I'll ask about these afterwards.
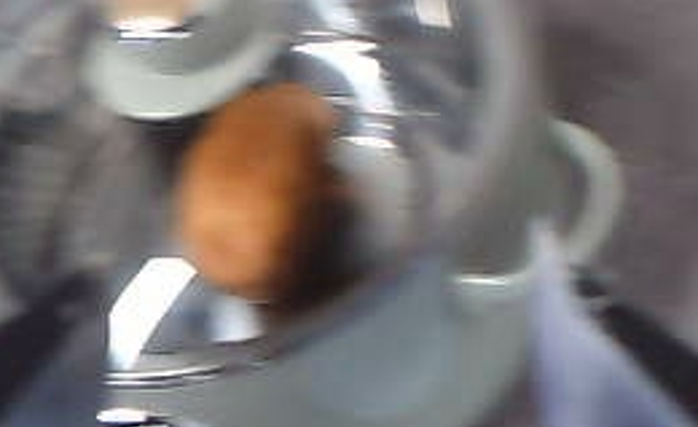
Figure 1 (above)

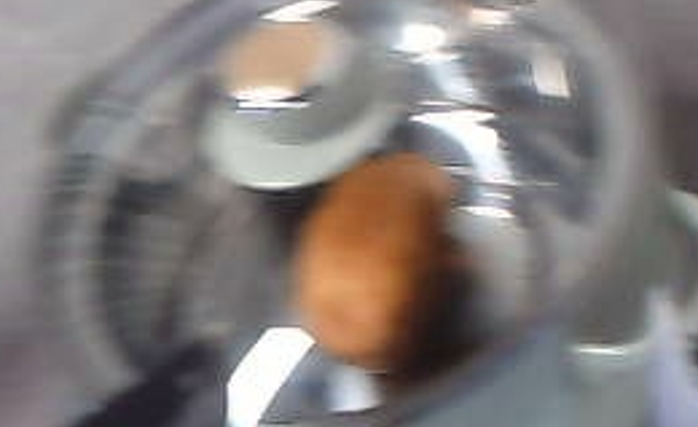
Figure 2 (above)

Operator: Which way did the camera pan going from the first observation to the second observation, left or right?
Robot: left
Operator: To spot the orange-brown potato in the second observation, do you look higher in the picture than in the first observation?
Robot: no
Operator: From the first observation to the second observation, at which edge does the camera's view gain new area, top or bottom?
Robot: top
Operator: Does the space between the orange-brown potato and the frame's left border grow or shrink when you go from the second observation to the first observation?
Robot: shrink
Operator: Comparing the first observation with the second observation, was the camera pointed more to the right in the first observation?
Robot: yes
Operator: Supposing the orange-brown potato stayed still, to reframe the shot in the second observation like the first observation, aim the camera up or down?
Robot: down
